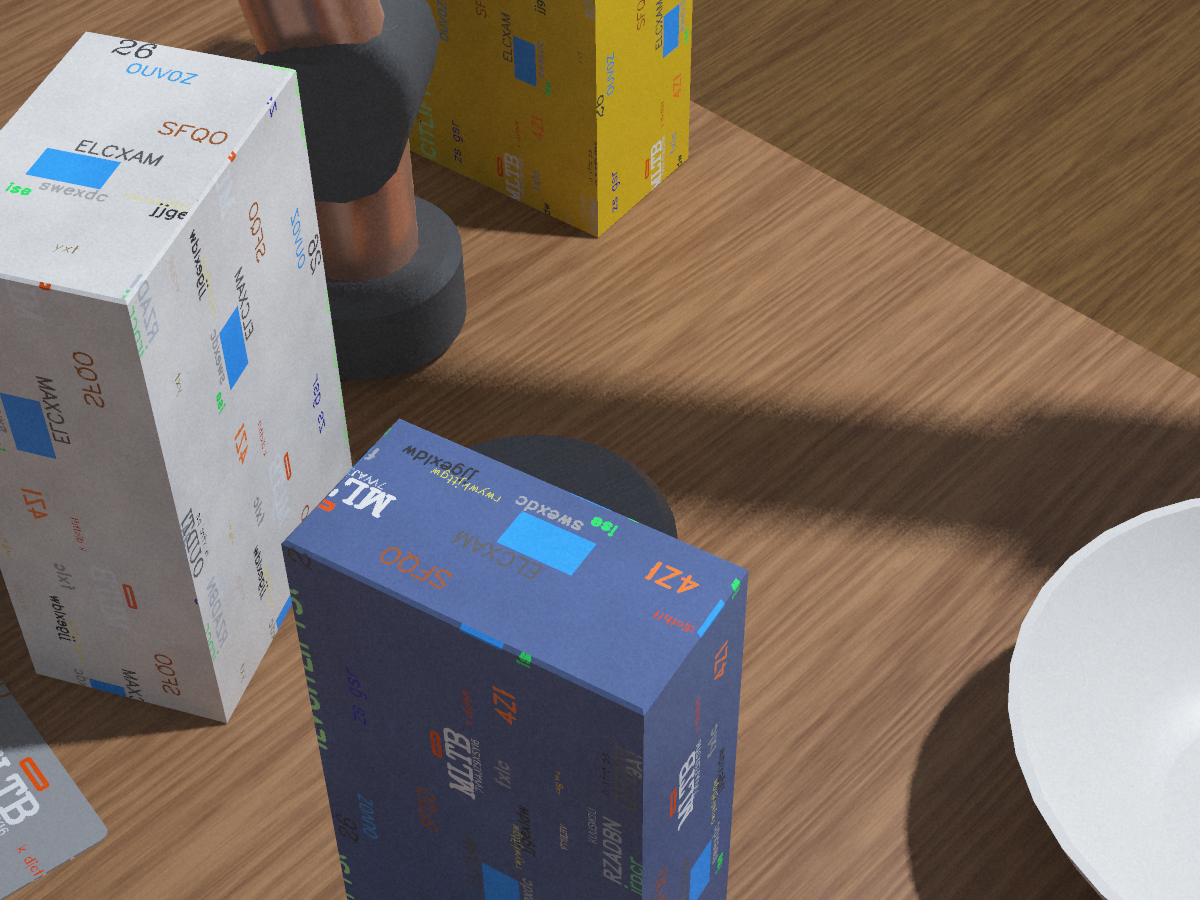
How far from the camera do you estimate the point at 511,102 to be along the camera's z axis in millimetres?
705

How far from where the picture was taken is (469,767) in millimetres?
399

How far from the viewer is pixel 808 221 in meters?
0.73

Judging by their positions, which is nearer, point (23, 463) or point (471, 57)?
point (23, 463)

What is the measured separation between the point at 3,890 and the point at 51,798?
0.099 feet

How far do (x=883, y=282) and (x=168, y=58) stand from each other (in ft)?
0.93

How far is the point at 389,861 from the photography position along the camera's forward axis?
17.62 inches

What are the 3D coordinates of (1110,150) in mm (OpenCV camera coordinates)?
(499, -293, 1946)

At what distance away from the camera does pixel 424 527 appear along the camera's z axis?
38.4 centimetres

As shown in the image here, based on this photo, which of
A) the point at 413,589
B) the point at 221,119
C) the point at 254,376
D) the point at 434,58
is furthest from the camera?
the point at 434,58

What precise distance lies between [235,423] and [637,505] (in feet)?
0.40

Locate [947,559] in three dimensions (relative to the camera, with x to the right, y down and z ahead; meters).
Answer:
(0.107, 0.034, 0.613)

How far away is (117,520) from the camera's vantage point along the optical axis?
0.52 m

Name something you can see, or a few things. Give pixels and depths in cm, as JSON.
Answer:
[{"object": "box", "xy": [160, 368], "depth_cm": 48.0}]

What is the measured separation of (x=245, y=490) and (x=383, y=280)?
128 millimetres

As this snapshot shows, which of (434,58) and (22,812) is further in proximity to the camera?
(434,58)

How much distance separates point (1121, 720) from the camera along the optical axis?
55.6 centimetres

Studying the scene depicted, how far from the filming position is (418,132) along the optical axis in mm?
748
